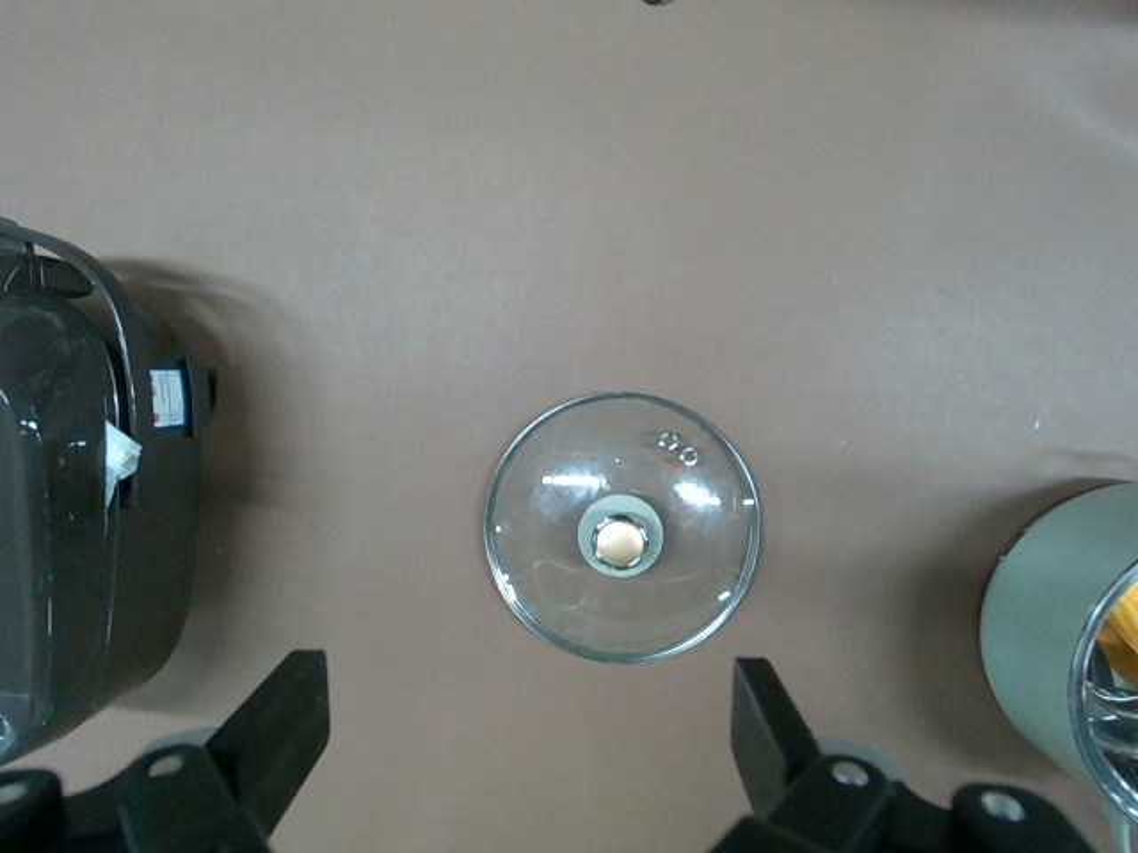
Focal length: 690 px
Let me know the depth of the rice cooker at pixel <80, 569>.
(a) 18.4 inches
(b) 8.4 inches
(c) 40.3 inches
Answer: (a) 18.4 inches
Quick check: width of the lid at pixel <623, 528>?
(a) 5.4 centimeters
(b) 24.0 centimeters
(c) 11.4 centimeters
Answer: (b) 24.0 centimeters
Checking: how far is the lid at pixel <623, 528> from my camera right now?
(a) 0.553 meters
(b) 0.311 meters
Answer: (a) 0.553 meters
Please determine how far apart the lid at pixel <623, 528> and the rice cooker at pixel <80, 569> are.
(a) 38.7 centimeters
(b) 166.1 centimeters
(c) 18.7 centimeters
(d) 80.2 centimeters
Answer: (a) 38.7 centimeters
